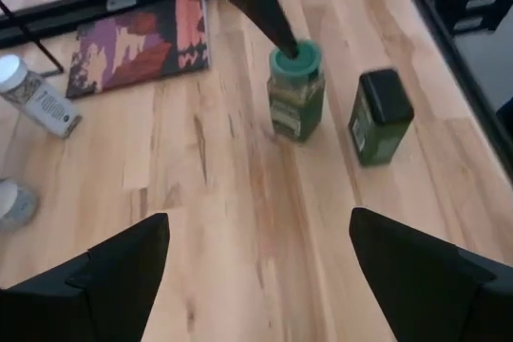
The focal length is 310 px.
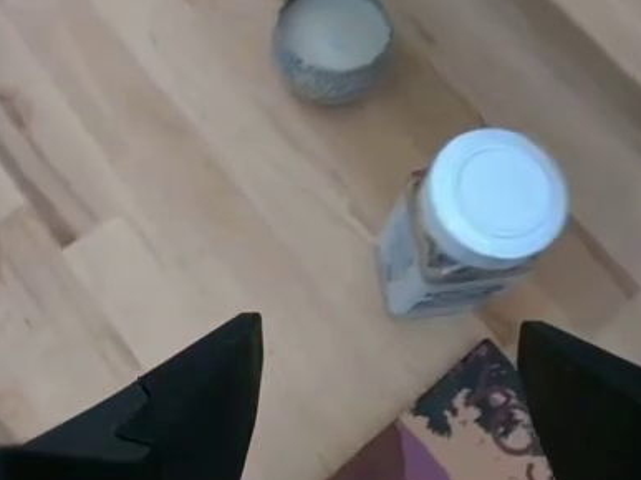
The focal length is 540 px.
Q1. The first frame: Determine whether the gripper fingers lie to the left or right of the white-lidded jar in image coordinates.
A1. right

